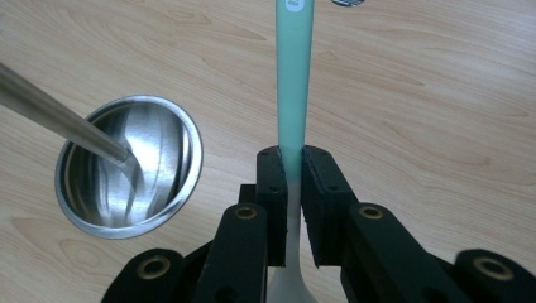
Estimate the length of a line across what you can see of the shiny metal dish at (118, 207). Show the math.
Real size: about 14.3 cm
Edge pixels: (73, 222), (183, 113)
Size in pixels = sqrt((183 - 73)^2 + (222 - 113)^2) = 155 px
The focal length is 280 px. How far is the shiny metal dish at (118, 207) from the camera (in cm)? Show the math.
Distance from the camera = focal length * real size / size in pixels = 280 * 14.3 / 155 = 25.8 cm
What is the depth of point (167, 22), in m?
0.334
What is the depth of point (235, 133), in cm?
27.5
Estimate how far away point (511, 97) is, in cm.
27.0
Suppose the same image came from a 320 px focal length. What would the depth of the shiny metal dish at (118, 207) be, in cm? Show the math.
Distance from the camera = focal length * real size / size in pixels = 320 * 14.3 / 155 = 29.5 cm
